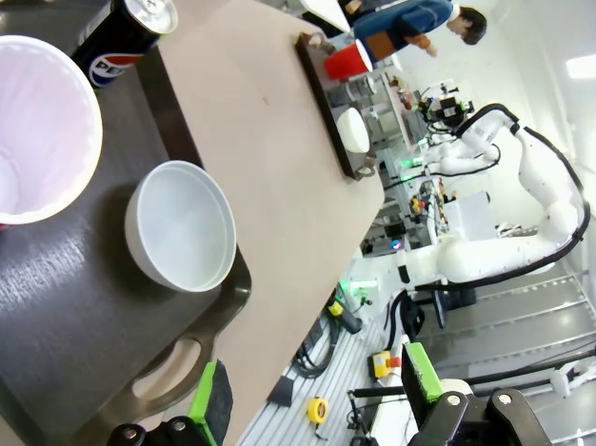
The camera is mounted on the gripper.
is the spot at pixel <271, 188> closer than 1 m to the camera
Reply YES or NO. YES
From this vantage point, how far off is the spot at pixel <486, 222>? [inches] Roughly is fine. About 90 in from the camera.
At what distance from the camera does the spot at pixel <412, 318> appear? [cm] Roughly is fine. The spot at pixel <412, 318> sits about 246 cm away.
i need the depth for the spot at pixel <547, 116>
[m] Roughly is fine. 3.25 m, roughly.
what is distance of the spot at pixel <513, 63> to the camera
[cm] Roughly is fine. It's 359 cm away.
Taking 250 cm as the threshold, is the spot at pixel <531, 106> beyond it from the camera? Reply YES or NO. YES
